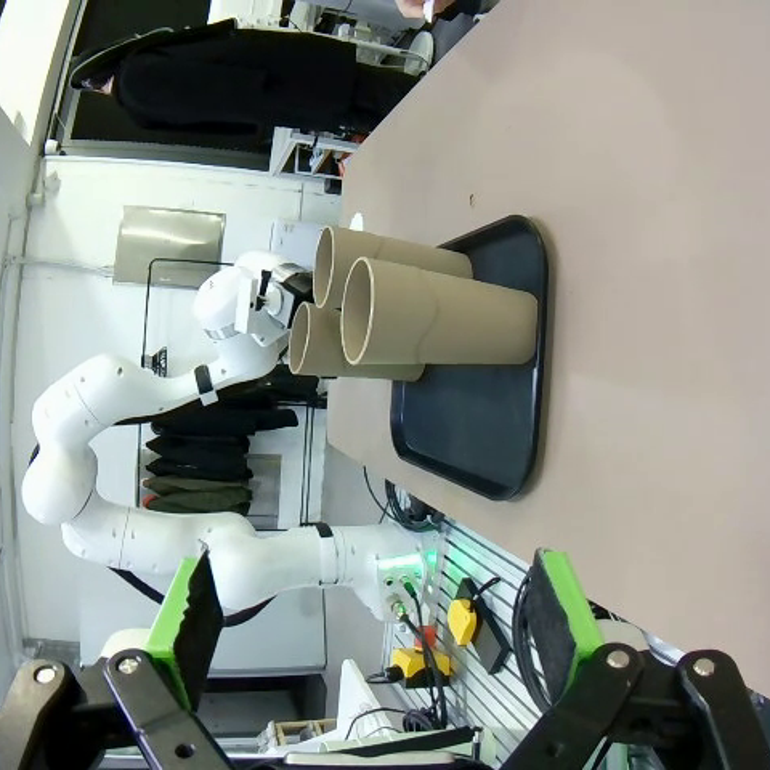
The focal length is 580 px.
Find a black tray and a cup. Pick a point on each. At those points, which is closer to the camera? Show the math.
Black tray: at (467, 421), depth ≈ 60.8 cm
Cup: at (406, 313), depth ≈ 43.2 cm
Depths: 43.2 < 60.8
Closer to the camera: cup
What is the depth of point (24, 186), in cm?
363.9
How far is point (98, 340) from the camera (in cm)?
397.8
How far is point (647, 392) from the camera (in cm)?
35.8
